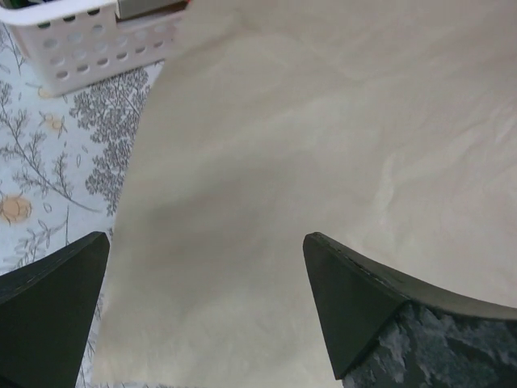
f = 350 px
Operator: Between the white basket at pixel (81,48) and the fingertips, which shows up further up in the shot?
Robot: The white basket at pixel (81,48)
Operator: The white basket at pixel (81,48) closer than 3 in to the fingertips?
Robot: No
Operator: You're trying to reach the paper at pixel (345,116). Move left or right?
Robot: right
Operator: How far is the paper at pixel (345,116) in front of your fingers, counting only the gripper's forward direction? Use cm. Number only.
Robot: 15.6
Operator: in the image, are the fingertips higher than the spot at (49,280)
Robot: Yes
